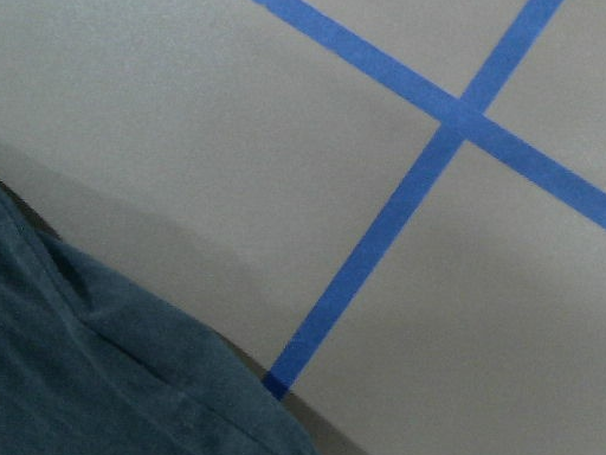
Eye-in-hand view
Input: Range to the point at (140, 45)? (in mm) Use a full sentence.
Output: In camera coordinates, the point at (140, 45) has a depth of 218 mm.
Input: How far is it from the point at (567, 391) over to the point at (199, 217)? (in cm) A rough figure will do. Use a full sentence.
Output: A straight line from the point at (567, 391) to the point at (199, 217) would be 15 cm long.
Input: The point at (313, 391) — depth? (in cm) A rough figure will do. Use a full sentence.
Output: Along the camera's viewing axis, the point at (313, 391) is 20 cm out.
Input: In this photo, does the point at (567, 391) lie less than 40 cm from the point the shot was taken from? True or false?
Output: True.
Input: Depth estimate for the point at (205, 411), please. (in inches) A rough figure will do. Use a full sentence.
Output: The point at (205, 411) has a depth from the camera of 7 in.
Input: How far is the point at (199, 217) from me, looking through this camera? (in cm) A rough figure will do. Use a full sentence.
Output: The distance between the lens and the point at (199, 217) is 21 cm.
